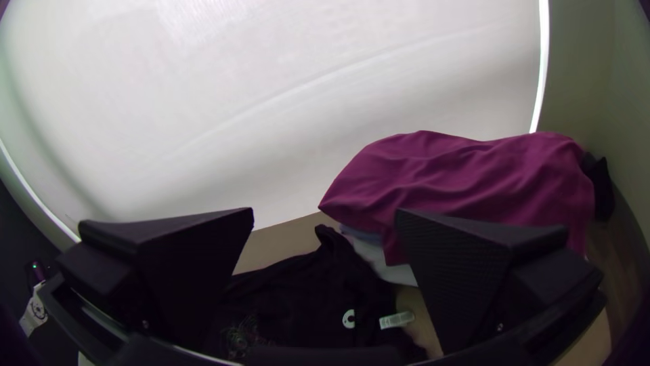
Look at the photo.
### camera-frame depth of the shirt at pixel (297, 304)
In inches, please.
Looks like 12.2 in.

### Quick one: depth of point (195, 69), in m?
About 0.315 m from the camera.

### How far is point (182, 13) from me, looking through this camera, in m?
Its depth is about 0.254 m.

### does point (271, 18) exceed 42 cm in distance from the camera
nope

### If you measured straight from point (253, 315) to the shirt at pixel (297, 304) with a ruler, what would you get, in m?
Close to 0.087 m.

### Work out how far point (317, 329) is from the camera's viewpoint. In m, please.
About 0.274 m.

